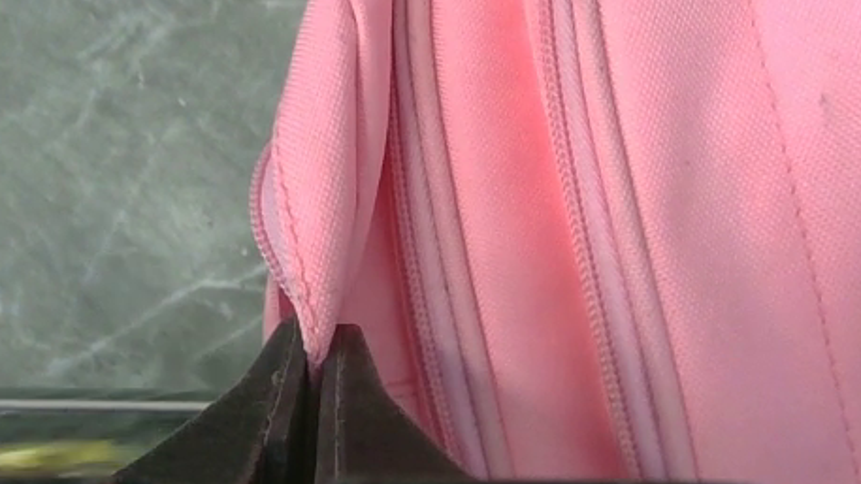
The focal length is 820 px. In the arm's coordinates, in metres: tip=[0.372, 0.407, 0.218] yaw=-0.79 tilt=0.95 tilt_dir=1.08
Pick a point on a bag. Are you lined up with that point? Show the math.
Bag: pixel (694, 179)
Where the gripper would land, going straight down: (529, 286)
Error right in the image ≈ 0.063 m
Error up in the image ≈ 0.028 m
Image right, in the arm's axes = (cos(yaw), sin(yaw)) = (cos(-0.79), sin(-0.79)) = (0.704, -0.710)
Image up, in the arm's axes = (-sin(yaw), cos(yaw)) = (0.710, 0.704)
Move = error right × image right + error up × image up = 0.063 × (0.704, -0.710) + 0.028 × (0.710, 0.704) = (0.064, -0.025) m
New position = tip + move = (0.372, 0.407) + (0.064, -0.025) = (0.436, 0.382) m
Length of the move = √(0.064² + (-0.025)²) = 0.069 m
Lined up (within 0.02 m)? 0.069 ≥ 0.02, so no
